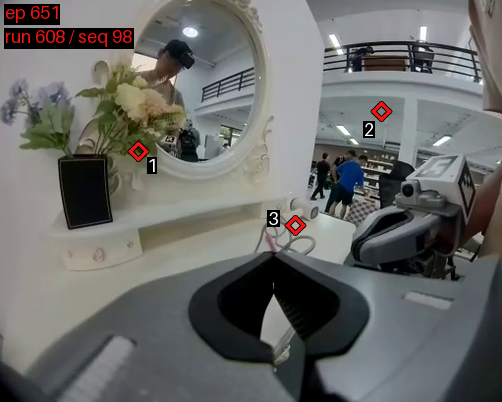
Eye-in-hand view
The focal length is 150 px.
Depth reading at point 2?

227 cm

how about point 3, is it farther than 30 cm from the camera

yep

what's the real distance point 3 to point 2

399 cm

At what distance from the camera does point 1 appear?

26 cm

